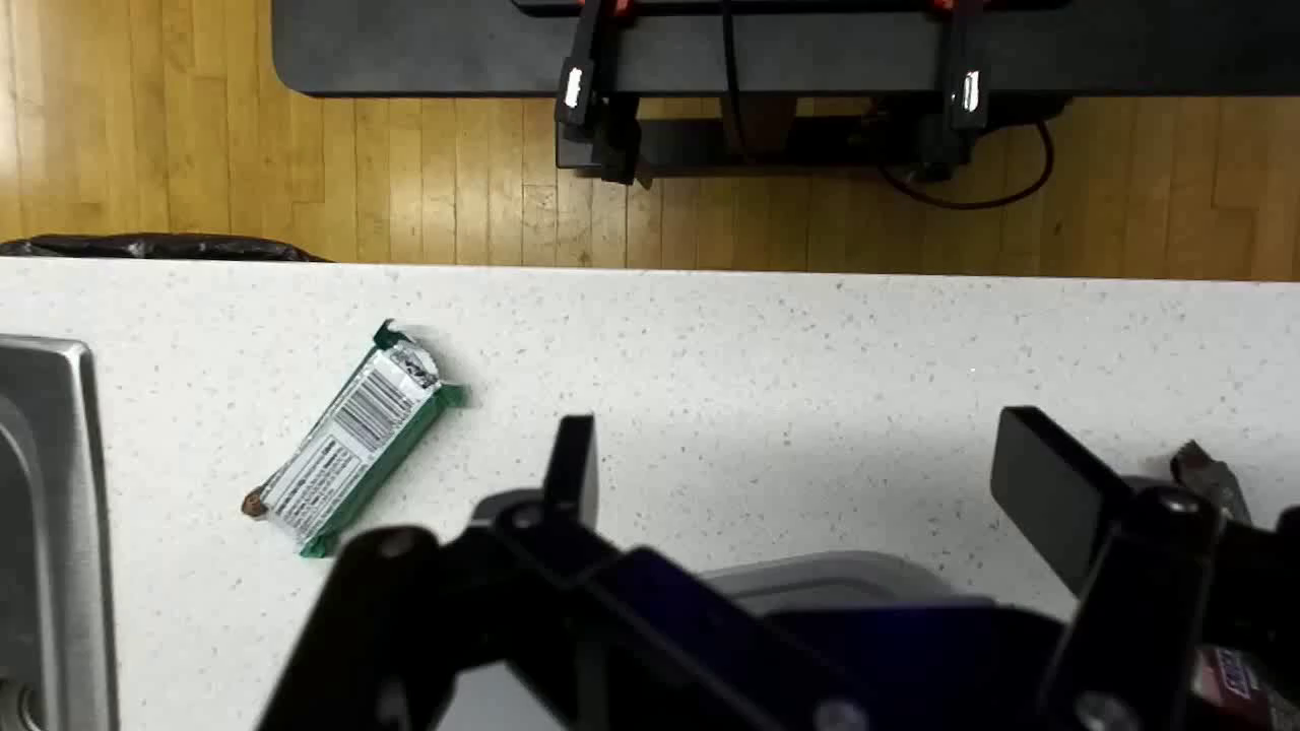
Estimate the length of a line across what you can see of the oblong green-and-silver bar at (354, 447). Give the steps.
Actual size ≈ 11.3 cm
Edge pixels: (287, 533), (428, 353)
Apparent size = sqrt((428 - 287)^2 + (533 - 353)^2) = 229 px
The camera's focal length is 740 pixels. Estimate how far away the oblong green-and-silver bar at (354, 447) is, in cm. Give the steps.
Depth = focal length * actual size / apparent size = 740 * 11.3 / 229 = 36.5 cm
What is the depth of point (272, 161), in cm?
127.5
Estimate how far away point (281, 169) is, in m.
1.275
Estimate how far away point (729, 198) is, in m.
1.188
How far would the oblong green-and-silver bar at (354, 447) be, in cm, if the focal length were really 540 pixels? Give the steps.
Depth = focal length * actual size / apparent size = 540 * 11.3 / 229 = 26.6 cm
